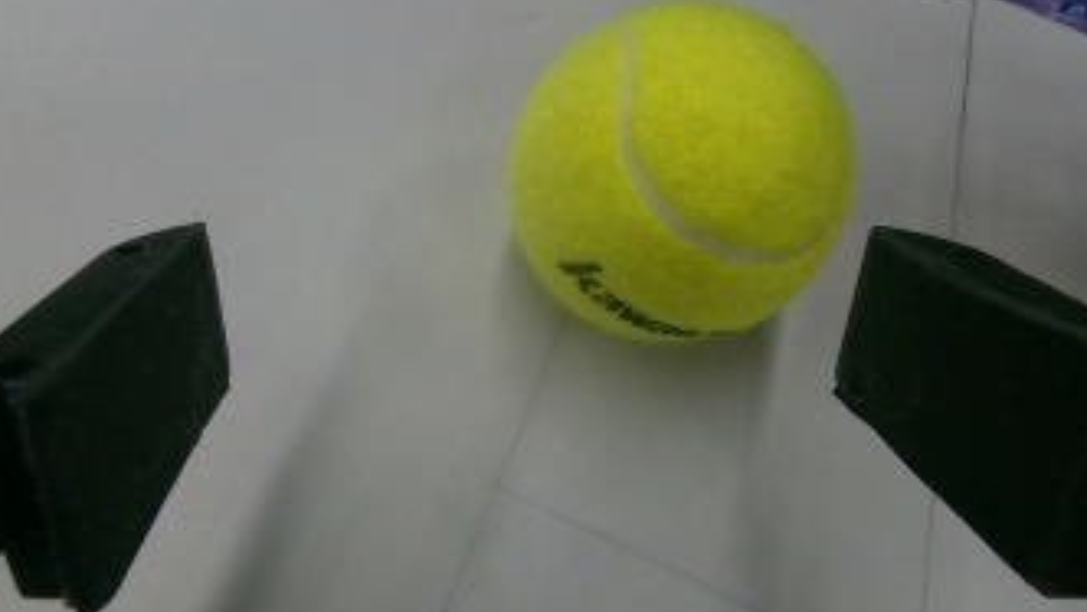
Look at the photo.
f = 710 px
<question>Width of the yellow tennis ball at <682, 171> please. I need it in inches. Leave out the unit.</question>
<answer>2.4</answer>
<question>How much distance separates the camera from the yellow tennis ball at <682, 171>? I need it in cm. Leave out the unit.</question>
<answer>11.5</answer>
